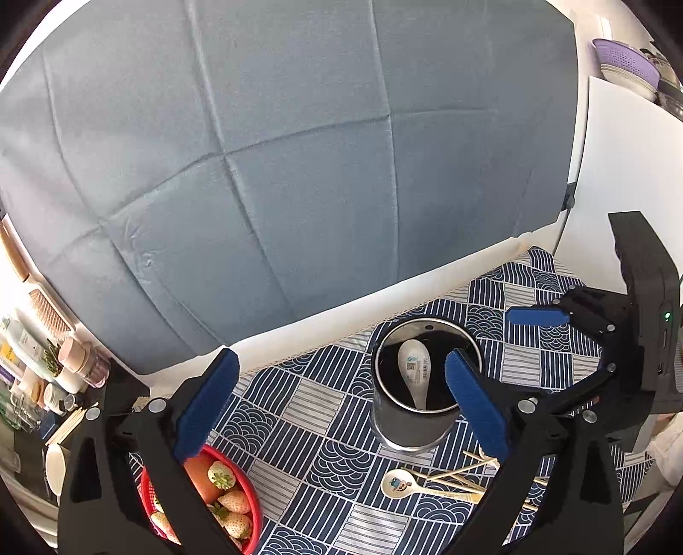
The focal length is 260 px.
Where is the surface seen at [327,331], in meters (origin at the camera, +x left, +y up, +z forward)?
(0.023, -0.093, 0.454)

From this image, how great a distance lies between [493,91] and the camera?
0.287m

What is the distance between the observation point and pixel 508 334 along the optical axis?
37.9 centimetres

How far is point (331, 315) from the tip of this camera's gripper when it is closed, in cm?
34.0

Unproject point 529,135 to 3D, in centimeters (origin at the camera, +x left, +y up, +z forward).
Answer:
(-37.4, 28.0, 36.1)

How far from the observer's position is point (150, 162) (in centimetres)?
21.6

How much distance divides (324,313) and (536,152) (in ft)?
1.822

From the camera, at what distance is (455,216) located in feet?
1.400

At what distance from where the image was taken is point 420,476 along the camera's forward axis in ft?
0.818

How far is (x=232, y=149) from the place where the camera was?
248 mm

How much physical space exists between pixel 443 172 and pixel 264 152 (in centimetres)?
26.3

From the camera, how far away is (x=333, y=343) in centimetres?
42.7

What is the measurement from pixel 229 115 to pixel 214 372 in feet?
0.844

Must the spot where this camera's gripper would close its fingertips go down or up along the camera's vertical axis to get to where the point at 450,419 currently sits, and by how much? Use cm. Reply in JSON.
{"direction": "down", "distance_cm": 9.0}

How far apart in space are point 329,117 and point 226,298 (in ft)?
0.950

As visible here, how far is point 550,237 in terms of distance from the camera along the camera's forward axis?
1.999ft

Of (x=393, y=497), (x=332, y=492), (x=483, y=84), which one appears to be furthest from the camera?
(x=483, y=84)

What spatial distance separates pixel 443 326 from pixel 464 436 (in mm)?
181

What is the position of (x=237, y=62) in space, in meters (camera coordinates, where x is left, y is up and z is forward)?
(0.108, 0.226, 0.190)

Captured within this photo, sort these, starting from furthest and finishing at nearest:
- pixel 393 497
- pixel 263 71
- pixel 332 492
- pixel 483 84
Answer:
pixel 483 84 → pixel 332 492 → pixel 393 497 → pixel 263 71

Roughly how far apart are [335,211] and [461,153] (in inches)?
8.68

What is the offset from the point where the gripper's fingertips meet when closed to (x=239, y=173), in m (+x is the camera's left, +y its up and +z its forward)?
(0.115, 0.154, 0.138)

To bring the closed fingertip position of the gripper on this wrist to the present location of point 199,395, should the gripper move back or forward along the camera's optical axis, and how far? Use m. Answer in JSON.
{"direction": "back", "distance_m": 0.050}

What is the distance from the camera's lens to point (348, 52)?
218 millimetres

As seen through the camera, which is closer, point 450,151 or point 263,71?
point 263,71

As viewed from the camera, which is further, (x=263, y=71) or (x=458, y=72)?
(x=458, y=72)

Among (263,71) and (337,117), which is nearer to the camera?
(263,71)
